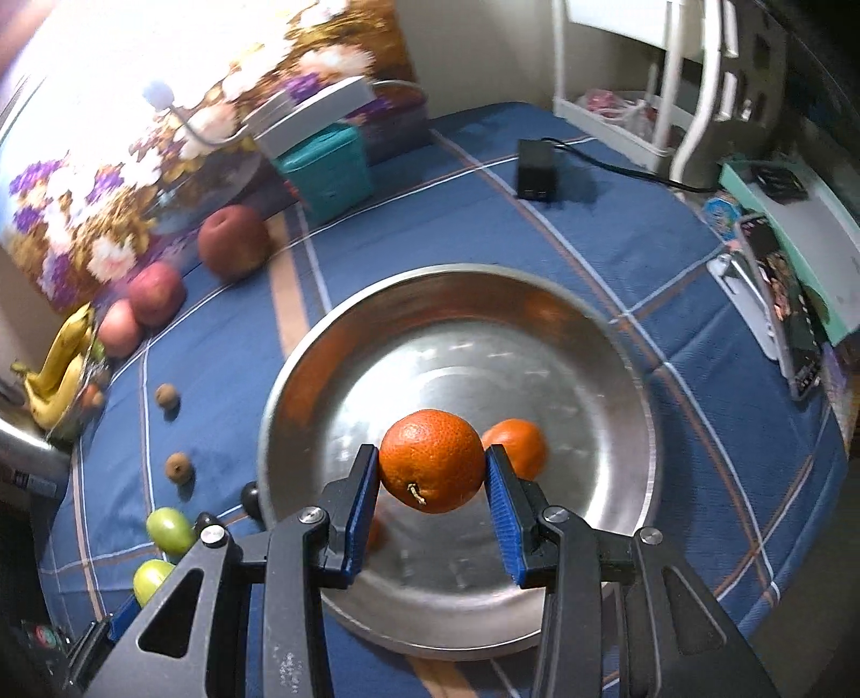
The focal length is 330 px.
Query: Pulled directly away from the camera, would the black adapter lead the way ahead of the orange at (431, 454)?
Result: yes
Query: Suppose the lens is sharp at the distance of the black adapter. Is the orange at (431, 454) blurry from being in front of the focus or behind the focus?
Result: in front of the focus
